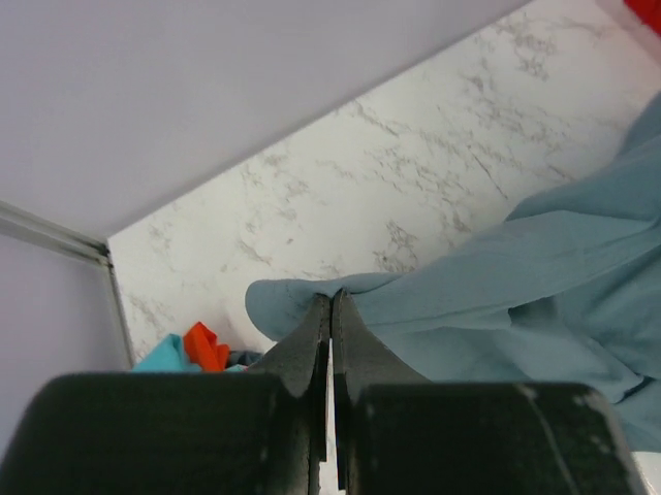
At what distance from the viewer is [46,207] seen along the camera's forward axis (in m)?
0.590

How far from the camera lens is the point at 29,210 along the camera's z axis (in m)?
0.582

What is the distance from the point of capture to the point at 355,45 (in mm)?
574

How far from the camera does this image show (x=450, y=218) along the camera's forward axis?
560 mm

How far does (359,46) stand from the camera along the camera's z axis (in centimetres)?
57.8

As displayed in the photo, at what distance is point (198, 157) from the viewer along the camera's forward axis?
0.632 m

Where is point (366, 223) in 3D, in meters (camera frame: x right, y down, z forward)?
(0.043, -0.037, 0.588)

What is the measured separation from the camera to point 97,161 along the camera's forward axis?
1.825 ft

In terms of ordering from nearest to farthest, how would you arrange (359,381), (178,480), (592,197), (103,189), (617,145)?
1. (178,480)
2. (359,381)
3. (592,197)
4. (617,145)
5. (103,189)

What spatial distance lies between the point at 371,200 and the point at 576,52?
0.376 m

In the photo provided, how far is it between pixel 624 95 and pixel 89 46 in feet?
2.213

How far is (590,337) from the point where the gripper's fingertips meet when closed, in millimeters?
358

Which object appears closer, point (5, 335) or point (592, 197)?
point (592, 197)

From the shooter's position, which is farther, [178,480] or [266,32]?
[266,32]

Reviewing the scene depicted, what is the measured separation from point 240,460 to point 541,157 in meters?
0.617

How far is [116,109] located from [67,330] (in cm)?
33.1

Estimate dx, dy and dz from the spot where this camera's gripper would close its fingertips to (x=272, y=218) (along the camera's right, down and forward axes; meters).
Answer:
(-0.098, -0.067, 0.478)

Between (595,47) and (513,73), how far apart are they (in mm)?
118

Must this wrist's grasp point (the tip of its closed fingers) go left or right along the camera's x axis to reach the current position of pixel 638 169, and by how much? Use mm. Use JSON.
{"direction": "right", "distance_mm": 261}

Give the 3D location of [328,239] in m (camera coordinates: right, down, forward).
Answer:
(-0.011, -0.014, 0.594)

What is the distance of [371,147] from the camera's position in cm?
62.4

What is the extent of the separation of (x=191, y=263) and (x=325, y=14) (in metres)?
0.407

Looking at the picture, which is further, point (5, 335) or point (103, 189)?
point (103, 189)

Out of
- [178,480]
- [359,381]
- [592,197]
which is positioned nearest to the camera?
[178,480]

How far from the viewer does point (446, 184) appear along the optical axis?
576 millimetres

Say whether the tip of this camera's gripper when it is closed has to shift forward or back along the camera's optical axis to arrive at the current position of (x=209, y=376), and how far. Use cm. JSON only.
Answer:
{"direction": "back", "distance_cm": 11.5}

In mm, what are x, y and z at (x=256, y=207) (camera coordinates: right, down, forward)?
(-126, -65, 641)
